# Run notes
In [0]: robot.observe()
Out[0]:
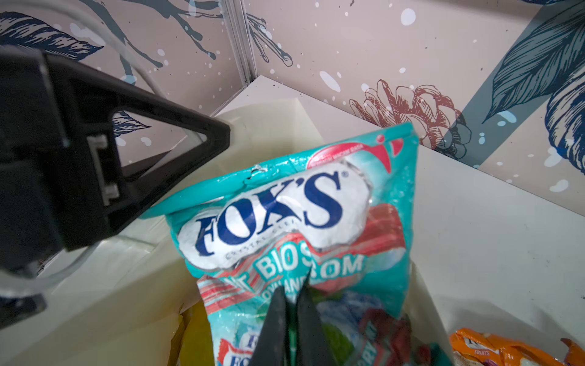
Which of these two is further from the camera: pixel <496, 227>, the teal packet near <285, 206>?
Pixel <496, 227>.
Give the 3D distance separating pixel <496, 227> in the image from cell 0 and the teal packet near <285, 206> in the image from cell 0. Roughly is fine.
Roughly 47 cm.
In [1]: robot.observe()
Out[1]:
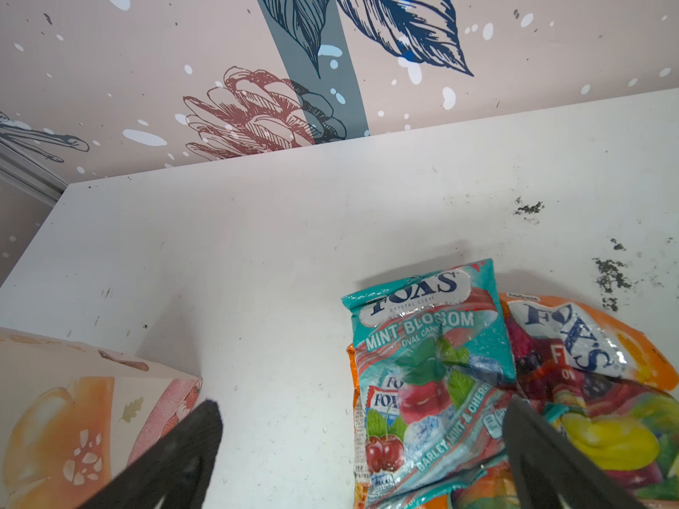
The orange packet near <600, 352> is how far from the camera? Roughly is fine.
Roughly 17 cm.
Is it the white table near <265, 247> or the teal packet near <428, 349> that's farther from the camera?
The white table.
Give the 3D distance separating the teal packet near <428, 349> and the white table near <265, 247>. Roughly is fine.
Roughly 24 cm.
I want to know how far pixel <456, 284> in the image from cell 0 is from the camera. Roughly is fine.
Roughly 33 cm.
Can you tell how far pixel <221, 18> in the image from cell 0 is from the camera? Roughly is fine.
Roughly 51 cm.
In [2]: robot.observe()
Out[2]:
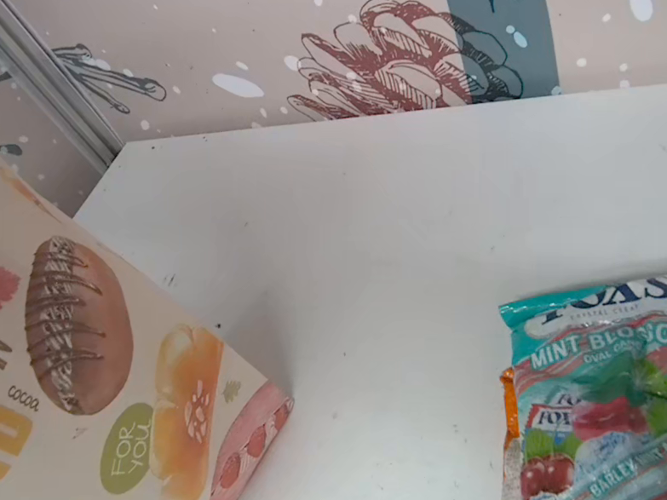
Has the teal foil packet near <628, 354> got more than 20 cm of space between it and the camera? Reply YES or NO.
YES.
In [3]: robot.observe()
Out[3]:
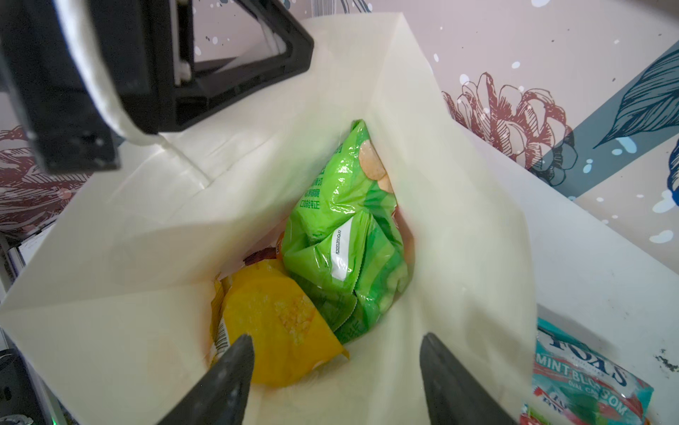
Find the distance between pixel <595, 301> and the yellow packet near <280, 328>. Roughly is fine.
Roughly 46 cm.
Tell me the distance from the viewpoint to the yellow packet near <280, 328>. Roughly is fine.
Roughly 21 cm.
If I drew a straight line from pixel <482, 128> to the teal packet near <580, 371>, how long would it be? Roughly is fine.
Roughly 39 cm.
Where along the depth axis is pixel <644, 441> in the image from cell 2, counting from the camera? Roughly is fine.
Roughly 26 cm.
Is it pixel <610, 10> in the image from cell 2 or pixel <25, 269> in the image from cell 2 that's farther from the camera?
Pixel <610, 10> in the image from cell 2.
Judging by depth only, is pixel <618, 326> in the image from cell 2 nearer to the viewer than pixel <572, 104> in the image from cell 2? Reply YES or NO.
YES.
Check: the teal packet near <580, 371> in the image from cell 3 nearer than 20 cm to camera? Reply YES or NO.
NO.
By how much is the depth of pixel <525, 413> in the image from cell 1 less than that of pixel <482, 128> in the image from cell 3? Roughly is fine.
40 cm.
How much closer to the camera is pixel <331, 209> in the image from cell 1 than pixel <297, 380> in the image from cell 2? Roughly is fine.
9 cm.
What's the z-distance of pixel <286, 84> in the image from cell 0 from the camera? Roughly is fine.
Roughly 61 cm.
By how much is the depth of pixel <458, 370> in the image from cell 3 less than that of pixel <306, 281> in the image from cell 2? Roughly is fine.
44 cm.
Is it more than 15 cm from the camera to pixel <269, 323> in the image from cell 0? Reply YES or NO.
NO.
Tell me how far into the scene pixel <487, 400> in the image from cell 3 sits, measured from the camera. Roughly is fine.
Roughly 6 cm.
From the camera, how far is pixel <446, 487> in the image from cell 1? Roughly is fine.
Roughly 16 cm.
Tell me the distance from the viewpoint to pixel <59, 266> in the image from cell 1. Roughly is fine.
Roughly 48 cm.
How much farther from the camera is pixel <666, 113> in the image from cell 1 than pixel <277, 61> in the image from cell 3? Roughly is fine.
17 cm.
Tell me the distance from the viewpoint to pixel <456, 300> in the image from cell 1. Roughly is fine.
Roughly 21 cm.
